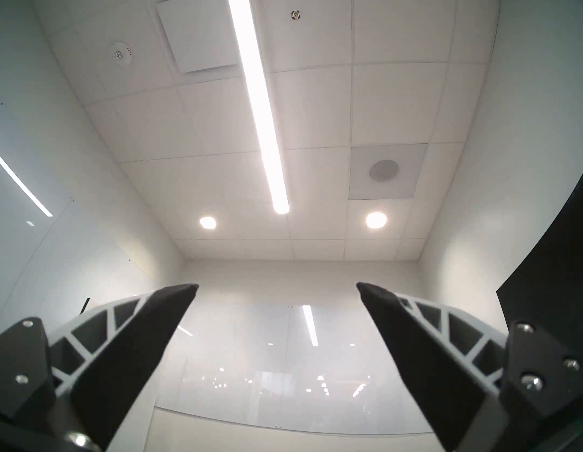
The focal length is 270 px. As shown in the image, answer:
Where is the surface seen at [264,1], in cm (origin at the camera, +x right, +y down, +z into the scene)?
(-13.9, -126.6, 130.0)

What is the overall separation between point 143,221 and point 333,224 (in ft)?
6.91

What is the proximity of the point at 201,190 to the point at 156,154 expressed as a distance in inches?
21.52

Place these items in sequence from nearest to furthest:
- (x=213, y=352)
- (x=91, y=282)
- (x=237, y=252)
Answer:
(x=91, y=282) < (x=213, y=352) < (x=237, y=252)

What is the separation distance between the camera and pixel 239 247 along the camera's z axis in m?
3.33

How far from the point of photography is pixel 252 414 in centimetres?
233.0

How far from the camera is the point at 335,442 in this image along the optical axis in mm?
2108

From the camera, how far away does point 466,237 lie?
198.3 centimetres

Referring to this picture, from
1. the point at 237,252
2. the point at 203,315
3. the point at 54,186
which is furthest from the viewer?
the point at 237,252

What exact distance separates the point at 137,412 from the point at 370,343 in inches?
91.26

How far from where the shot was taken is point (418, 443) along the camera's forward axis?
6.549ft

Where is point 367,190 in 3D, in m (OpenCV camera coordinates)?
(0.695, -0.322, 2.401)

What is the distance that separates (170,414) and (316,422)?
4.774 ft

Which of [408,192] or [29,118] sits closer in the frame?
[29,118]

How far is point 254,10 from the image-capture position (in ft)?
4.42

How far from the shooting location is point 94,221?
82.37 inches

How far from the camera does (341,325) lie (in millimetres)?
2825

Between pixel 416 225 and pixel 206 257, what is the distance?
2688mm

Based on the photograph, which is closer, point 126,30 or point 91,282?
point 126,30

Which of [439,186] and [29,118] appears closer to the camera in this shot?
[29,118]

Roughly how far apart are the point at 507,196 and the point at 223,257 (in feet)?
10.23

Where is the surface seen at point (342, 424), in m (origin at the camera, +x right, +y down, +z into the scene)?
(0.475, 1.795, 2.201)

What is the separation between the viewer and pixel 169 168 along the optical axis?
7.814 ft
